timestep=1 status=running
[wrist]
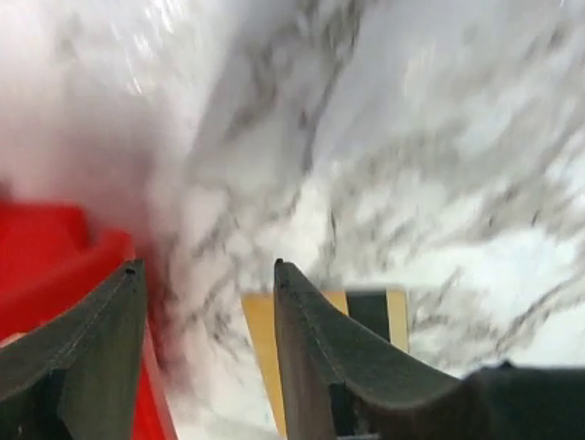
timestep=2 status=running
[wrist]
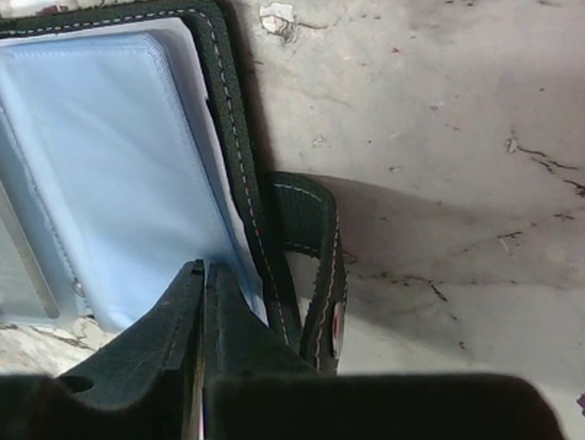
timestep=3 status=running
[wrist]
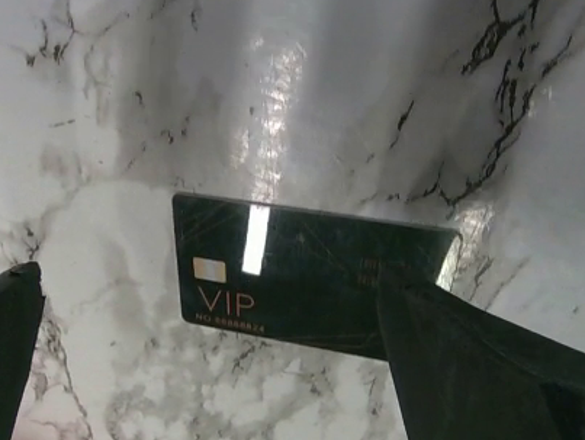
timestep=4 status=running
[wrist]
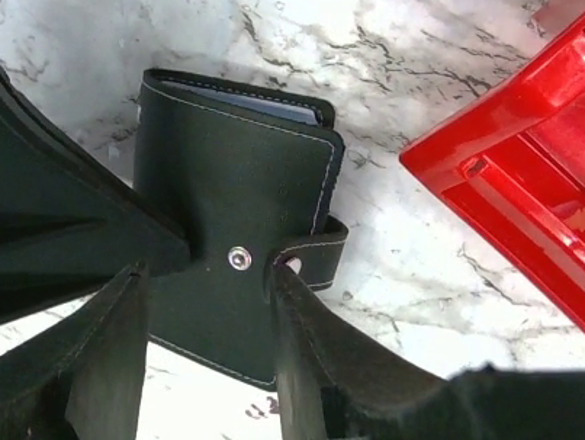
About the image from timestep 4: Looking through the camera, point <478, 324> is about 21 centimeters away.
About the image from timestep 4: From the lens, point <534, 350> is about 21 centimeters away.
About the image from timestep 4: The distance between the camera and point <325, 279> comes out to 20 centimeters.
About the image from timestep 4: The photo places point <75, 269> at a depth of 18 centimeters.
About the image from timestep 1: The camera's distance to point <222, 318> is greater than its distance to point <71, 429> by 12 centimeters.
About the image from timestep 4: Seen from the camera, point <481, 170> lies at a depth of 15 centimeters.
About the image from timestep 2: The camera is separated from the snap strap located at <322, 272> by 11 centimeters.
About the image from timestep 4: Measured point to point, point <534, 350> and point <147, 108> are 16 centimeters apart.
